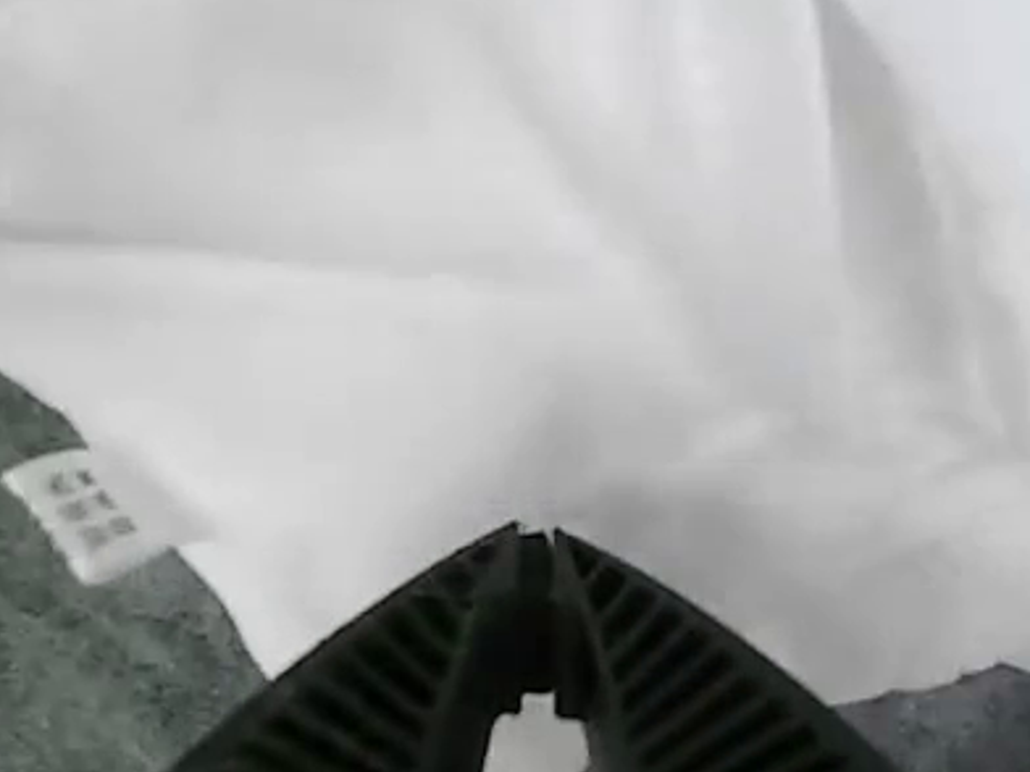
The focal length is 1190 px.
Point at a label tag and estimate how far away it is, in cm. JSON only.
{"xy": [82, 502], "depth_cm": 17.5}
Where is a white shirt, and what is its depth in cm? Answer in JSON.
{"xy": [589, 132], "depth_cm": 13.7}
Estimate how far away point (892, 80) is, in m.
0.131
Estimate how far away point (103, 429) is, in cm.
16.9
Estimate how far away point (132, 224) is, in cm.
15.1
